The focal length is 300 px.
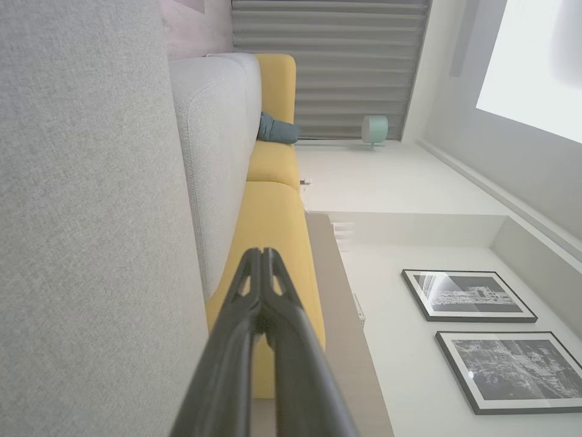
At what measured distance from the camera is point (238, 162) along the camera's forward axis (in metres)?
1.02

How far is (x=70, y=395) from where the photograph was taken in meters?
0.16

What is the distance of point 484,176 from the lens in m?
2.77

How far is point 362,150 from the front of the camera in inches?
136.20

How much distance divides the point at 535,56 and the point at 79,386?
3242mm

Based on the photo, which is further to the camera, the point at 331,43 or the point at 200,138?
the point at 331,43

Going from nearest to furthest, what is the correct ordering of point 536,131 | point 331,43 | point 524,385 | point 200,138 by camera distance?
point 200,138
point 524,385
point 536,131
point 331,43

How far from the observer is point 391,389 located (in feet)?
4.16

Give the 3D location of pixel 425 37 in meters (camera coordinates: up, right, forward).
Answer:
(1.911, 1.414, 3.299)

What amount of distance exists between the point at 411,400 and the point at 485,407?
0.29 m

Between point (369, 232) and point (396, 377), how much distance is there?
108.3 centimetres

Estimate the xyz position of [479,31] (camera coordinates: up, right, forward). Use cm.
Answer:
(174.4, 175.8, 293.8)

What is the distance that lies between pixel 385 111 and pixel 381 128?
583 mm

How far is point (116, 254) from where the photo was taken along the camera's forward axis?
213mm

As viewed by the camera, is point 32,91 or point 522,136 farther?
point 522,136

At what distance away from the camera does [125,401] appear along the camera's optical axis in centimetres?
22.4

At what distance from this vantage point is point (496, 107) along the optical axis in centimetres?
271.2

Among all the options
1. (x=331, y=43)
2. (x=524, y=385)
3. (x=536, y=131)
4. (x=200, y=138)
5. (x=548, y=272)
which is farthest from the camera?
(x=331, y=43)

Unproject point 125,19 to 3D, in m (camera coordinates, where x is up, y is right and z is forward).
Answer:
(0.167, -0.138, 0.235)

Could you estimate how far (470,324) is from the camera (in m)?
1.61

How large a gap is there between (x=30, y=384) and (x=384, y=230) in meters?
2.23

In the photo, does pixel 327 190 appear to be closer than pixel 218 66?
No

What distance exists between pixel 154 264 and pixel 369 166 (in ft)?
9.51
